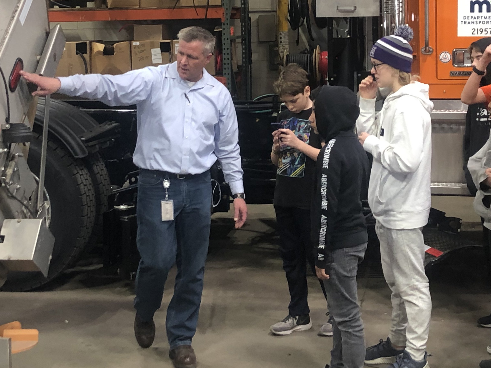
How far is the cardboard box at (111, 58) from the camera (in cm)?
468.8
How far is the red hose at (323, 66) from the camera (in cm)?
465.2
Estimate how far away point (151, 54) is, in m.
4.67
